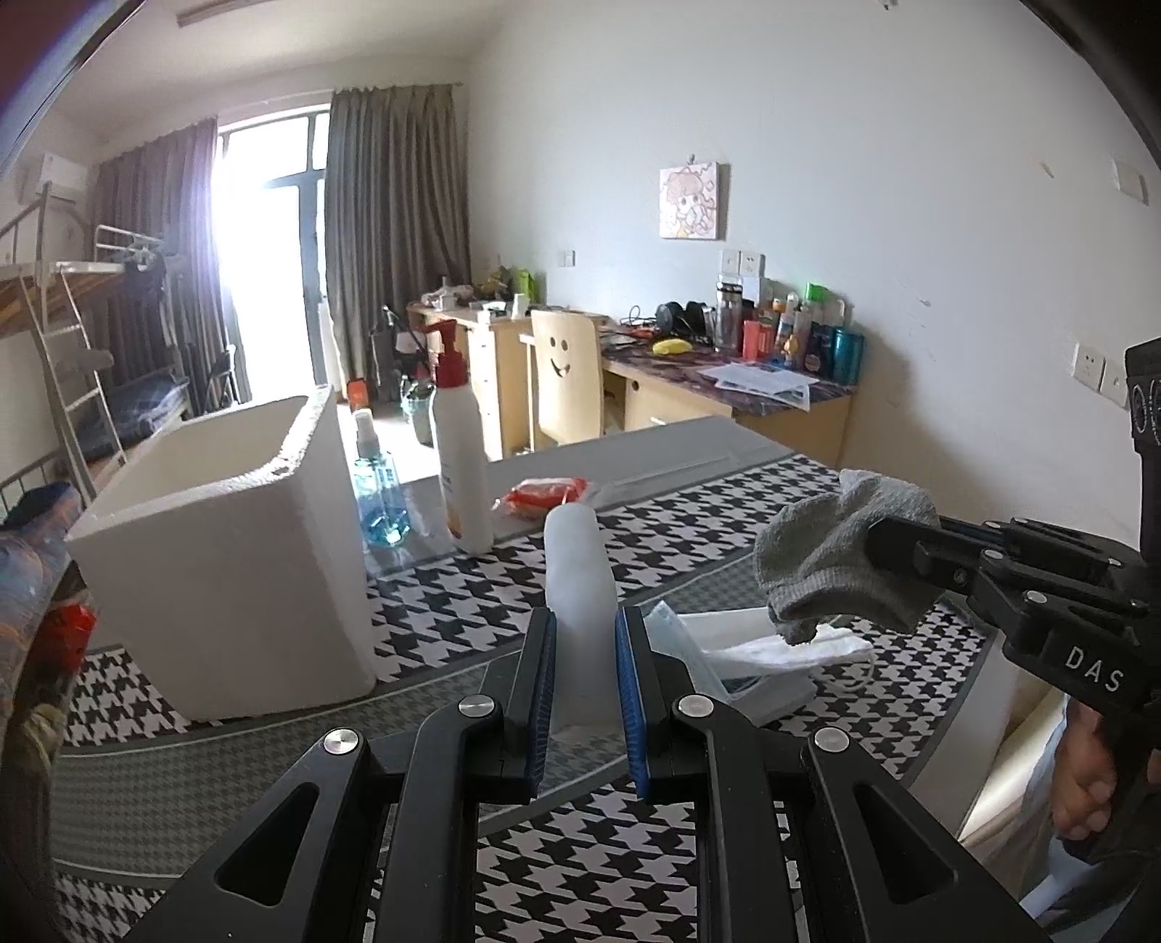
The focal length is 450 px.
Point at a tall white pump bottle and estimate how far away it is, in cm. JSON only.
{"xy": [460, 457], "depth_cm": 34.0}
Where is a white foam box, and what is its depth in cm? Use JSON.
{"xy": [226, 537], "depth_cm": 16.0}
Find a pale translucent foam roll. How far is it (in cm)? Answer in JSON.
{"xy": [575, 572], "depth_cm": 14.1}
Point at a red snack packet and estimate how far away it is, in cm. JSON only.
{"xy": [543, 492], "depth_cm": 43.2}
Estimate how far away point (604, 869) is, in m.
0.162
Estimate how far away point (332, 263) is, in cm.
266.3
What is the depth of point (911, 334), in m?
0.849
